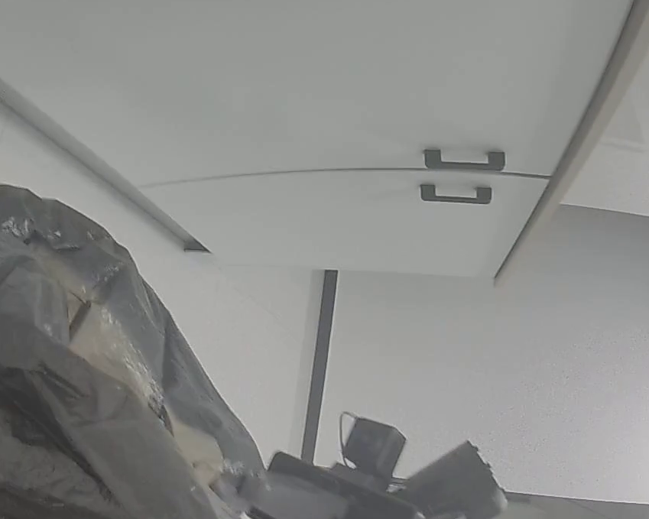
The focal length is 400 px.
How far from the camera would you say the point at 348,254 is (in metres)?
0.873

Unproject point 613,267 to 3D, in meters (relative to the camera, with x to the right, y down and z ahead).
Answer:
(1.690, -0.045, 2.129)

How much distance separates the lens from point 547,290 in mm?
2197

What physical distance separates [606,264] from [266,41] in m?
2.453

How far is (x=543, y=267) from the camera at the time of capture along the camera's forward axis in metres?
2.245

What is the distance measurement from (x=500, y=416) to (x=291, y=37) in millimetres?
2226

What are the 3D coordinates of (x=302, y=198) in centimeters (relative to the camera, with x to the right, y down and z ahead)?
(-3.5, -10.2, 67.4)

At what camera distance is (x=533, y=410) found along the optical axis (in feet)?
6.598

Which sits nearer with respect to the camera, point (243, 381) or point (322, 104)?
point (322, 104)

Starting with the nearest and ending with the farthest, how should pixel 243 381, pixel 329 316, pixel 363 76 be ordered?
pixel 363 76, pixel 243 381, pixel 329 316

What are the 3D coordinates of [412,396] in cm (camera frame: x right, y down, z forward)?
(53.0, 77.2, 221.8)

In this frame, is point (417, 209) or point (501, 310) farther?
point (501, 310)

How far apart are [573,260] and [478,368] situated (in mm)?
856

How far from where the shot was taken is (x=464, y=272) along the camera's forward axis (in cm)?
88.0

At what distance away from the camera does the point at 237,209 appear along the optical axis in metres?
0.732

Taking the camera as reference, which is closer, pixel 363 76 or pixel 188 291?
pixel 363 76

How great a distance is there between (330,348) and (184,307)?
1.559 m

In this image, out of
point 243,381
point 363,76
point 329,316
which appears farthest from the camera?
point 329,316

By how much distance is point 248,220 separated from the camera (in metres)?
0.768

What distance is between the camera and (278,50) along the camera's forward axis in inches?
15.63

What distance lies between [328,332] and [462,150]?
2.120 m

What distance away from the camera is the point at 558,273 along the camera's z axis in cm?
221.0

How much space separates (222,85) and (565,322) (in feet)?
7.506
